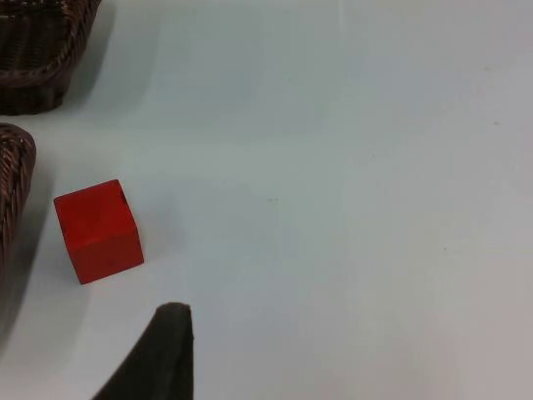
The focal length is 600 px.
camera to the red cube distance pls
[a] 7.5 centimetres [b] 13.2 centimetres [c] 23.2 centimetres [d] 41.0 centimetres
[d] 41.0 centimetres
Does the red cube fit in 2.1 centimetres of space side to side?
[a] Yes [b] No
[b] No
